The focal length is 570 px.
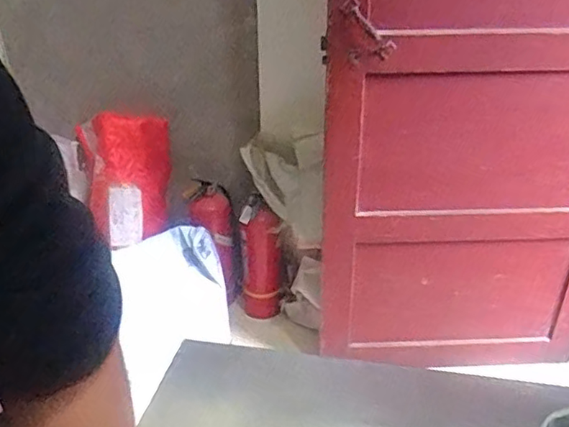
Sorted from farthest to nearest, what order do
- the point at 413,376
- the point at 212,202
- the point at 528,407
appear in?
the point at 212,202, the point at 413,376, the point at 528,407

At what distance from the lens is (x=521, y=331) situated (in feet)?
5.203

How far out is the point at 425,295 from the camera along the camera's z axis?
1.565m

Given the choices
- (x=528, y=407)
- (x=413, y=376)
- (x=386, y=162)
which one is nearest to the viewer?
(x=528, y=407)

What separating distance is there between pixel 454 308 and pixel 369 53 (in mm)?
764

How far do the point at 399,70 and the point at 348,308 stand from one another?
745 mm

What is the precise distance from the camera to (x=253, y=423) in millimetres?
575

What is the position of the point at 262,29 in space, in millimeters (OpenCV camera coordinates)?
(-60, -499, 1573)

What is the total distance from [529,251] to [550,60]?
0.530m

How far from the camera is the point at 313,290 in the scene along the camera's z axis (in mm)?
1742

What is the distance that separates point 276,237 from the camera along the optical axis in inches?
67.82

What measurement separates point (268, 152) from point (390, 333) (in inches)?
25.78

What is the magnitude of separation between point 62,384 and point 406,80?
3.621ft

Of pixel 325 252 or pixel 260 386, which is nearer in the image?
pixel 260 386

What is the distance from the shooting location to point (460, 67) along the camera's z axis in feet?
3.970

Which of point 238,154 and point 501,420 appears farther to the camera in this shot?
point 238,154

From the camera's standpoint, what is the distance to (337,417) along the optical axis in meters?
0.584

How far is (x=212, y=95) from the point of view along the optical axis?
1.775 metres

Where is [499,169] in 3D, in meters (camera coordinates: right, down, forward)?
(0.529, -0.108, 1.387)

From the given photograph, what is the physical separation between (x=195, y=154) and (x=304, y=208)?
432 mm

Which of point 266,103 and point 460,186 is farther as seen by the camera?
point 266,103

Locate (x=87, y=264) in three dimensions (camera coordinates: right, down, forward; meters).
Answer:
(-0.096, 0.025, 0.279)

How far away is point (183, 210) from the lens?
6.110 feet
